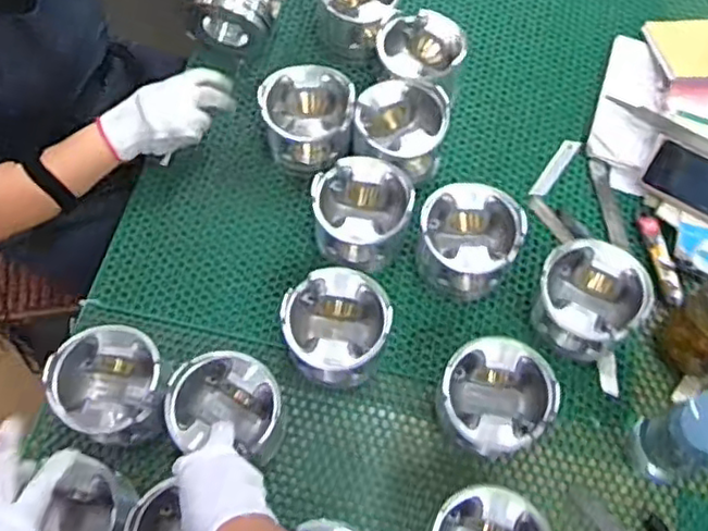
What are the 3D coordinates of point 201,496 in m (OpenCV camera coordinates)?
(-0.136, 0.206, 0.635)

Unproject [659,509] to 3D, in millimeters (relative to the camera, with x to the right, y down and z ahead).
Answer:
(332, 265, 772)

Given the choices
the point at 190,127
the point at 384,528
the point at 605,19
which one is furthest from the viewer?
the point at 605,19

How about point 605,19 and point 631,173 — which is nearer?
point 631,173

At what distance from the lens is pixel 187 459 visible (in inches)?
26.24

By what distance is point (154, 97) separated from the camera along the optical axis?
2.815 feet

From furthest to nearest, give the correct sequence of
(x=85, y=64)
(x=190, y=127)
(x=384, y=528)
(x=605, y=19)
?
(x=605, y=19), (x=85, y=64), (x=190, y=127), (x=384, y=528)

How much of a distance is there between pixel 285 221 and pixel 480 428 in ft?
1.170

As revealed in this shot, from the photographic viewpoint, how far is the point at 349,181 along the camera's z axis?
0.845m

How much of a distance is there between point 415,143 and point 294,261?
20.8 centimetres

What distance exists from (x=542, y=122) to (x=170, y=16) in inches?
24.78

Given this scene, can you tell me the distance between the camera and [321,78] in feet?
2.885

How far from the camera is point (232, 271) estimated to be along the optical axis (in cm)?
86.8

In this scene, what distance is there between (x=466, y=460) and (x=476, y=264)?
0.717 ft

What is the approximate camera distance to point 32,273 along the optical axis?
3.749ft

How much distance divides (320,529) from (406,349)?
24.5 cm

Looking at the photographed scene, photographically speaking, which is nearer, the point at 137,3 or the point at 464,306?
the point at 464,306

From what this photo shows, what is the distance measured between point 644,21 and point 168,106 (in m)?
0.692

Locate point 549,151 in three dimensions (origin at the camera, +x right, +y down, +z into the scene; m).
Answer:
(0.264, -0.153, 0.959)

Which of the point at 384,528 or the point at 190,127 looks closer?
the point at 384,528

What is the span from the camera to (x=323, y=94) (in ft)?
2.935

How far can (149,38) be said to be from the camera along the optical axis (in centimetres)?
116.6

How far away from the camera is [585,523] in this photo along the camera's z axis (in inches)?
29.97
